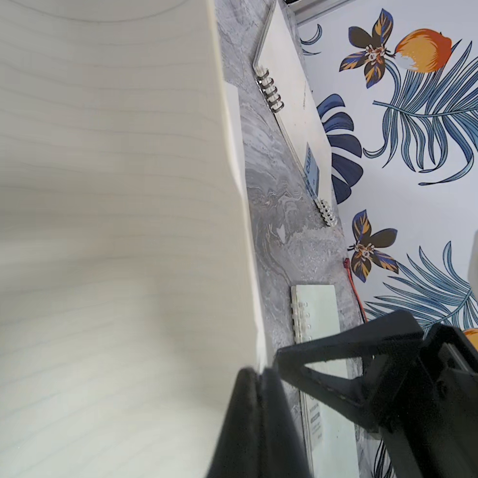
I need to move sideways to line up with the notebook near (269, 70), and the move is 9 mm right.
Relative to the camera, the notebook near (269, 70) sits at a depth of 355 mm.
